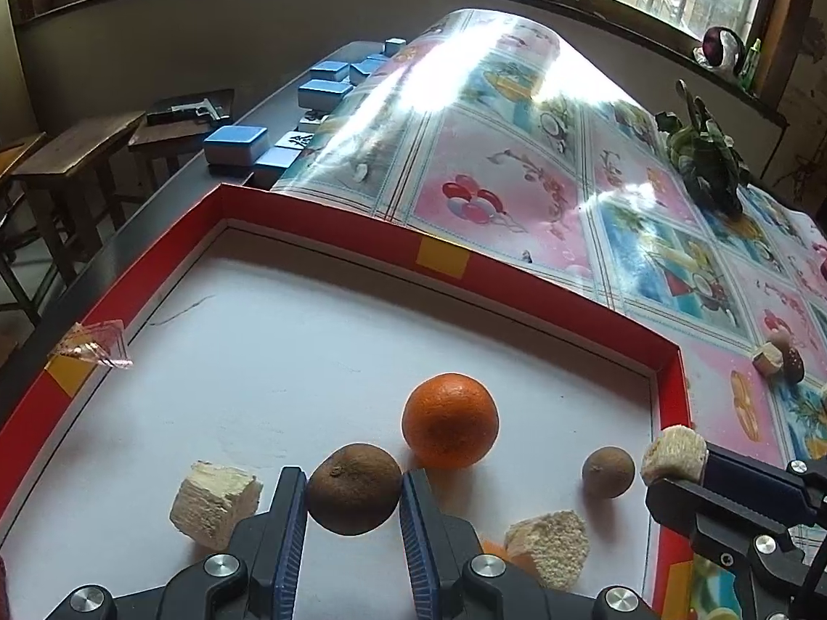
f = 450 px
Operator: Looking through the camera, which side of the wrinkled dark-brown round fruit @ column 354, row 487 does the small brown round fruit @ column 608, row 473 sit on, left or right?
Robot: right
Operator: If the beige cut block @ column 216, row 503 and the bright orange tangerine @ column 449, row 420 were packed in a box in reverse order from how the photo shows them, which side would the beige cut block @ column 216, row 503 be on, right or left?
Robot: right
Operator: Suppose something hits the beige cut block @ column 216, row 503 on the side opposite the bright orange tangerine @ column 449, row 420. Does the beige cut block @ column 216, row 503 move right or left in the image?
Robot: right
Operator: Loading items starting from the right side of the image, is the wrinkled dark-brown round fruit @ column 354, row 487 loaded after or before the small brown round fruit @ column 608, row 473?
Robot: after
